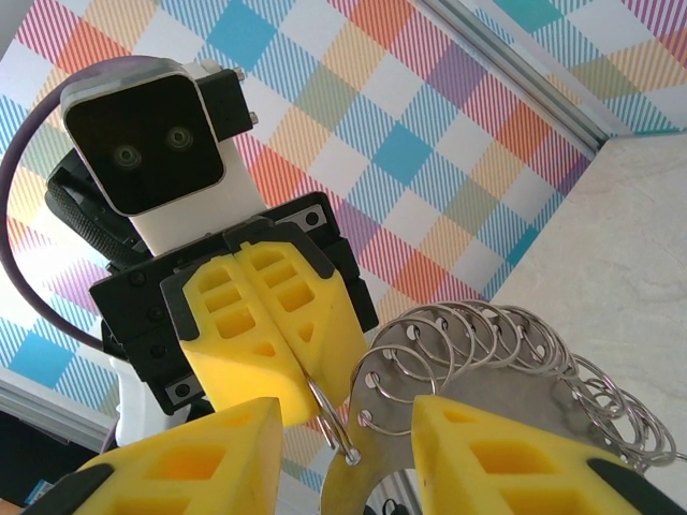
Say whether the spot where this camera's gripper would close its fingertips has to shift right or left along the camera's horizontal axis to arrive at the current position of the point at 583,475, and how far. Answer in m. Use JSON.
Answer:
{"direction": "right", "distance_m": 0.033}

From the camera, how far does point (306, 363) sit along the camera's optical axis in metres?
0.104

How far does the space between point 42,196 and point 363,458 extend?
32.37 inches

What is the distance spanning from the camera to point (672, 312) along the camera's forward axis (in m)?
0.495

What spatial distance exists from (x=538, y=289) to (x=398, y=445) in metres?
0.688

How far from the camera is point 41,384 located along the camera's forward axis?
0.792 meters

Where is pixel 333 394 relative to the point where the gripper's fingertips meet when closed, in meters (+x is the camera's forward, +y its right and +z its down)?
(0.012, -0.003, -0.001)

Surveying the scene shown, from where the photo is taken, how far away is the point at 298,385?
0.334 ft

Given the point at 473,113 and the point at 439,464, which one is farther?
the point at 473,113

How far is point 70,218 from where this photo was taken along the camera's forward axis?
22.2cm

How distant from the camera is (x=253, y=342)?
111 mm

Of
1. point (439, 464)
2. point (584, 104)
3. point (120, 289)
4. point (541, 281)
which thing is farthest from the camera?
point (584, 104)

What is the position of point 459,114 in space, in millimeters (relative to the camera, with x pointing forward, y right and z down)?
(792, 229, -273)

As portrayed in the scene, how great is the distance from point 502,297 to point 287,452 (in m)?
0.544

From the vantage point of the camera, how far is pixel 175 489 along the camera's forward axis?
2.32 inches

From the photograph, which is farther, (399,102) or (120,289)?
(399,102)

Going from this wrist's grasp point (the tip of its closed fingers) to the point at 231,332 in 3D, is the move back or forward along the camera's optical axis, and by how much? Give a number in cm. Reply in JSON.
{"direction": "forward", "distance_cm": 2.8}

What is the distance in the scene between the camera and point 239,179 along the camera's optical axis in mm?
171

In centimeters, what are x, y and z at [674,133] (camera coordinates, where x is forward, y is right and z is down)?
(65.4, 52.6, -19.6)

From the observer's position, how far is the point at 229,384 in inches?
4.40

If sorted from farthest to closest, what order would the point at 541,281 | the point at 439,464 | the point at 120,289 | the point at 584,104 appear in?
the point at 584,104, the point at 541,281, the point at 120,289, the point at 439,464

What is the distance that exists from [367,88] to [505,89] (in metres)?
0.266

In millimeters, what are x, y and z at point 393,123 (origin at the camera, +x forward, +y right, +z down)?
(778, 102, -250)

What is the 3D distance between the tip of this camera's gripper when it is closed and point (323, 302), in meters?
0.036

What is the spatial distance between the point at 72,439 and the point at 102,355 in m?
0.169

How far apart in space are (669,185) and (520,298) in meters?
0.274

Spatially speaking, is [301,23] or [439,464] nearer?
[439,464]
